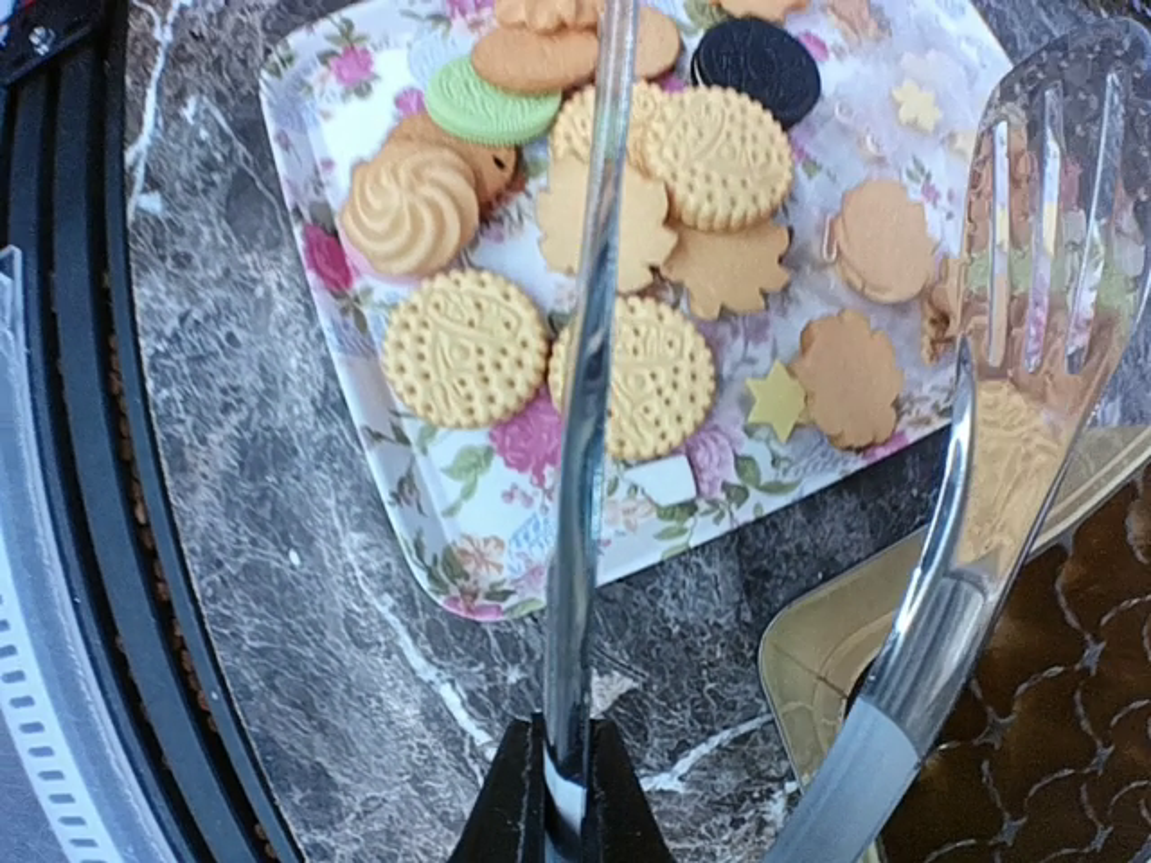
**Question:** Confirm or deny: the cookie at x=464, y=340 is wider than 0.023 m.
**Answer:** Yes

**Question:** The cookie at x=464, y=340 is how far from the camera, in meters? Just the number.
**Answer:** 0.172

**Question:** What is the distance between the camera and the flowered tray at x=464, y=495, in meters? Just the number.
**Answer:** 0.181

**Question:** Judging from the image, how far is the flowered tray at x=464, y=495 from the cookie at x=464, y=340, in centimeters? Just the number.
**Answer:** 4.6

